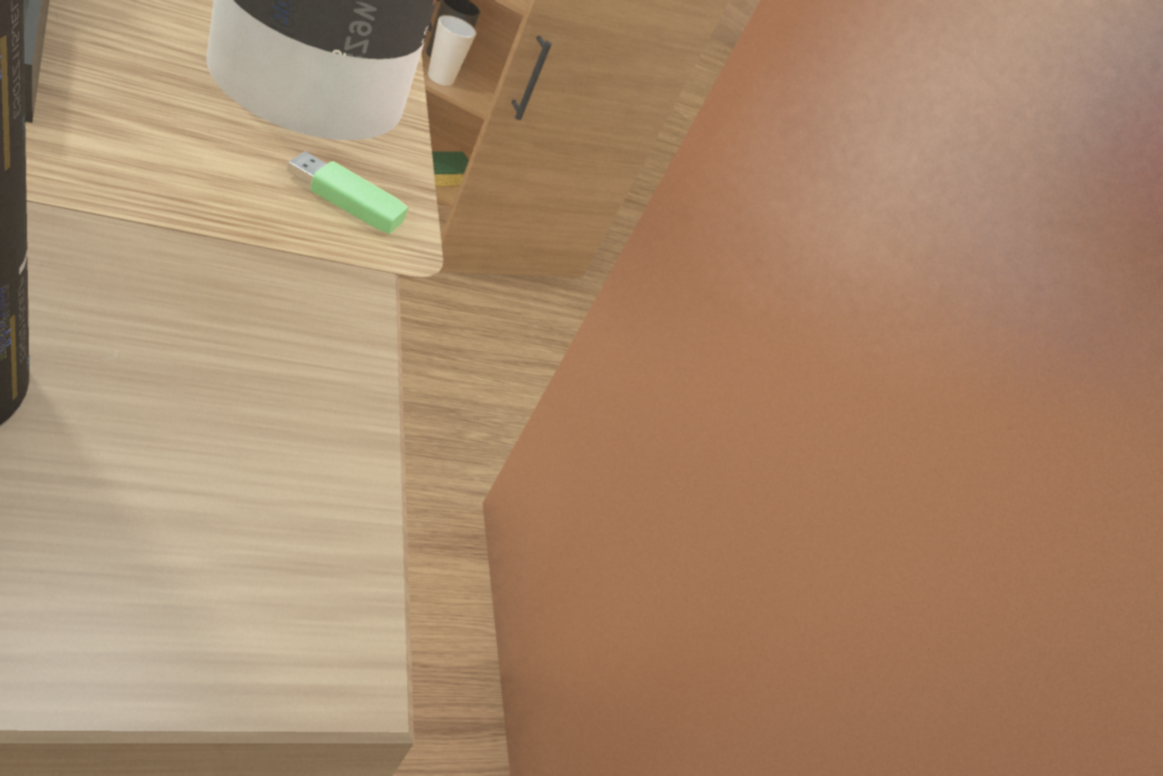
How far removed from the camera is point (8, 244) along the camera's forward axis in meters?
0.200

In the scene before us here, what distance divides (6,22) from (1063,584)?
1.540ft

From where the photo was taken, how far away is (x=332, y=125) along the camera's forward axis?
1.259 feet

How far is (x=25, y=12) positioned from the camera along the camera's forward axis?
0.358m

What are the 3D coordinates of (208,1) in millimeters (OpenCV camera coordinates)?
(-178, -184, 424)

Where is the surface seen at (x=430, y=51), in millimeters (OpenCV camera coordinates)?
(-288, -640, 1692)

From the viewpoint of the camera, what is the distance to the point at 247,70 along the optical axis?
36.7 centimetres

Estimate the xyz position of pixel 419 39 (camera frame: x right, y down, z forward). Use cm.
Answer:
(-7.0, -15.0, 38.4)

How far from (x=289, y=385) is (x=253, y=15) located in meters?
0.164

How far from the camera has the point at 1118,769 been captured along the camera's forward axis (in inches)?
15.76

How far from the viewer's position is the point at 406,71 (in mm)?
391

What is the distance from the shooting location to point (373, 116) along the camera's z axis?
0.393 meters

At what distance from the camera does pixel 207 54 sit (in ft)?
1.276

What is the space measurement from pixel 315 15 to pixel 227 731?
0.265 m

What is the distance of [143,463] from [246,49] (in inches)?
7.71

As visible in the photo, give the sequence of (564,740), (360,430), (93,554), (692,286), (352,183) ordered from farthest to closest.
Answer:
(564,740), (692,286), (352,183), (360,430), (93,554)

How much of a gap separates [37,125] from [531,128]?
1.177 m

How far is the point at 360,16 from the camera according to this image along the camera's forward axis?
0.351 metres

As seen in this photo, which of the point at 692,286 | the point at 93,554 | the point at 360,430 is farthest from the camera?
the point at 692,286

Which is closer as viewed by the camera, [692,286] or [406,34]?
[406,34]

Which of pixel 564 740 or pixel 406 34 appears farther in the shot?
pixel 564 740

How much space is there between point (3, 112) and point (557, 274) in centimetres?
158.1

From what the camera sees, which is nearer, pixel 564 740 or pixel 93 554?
pixel 93 554
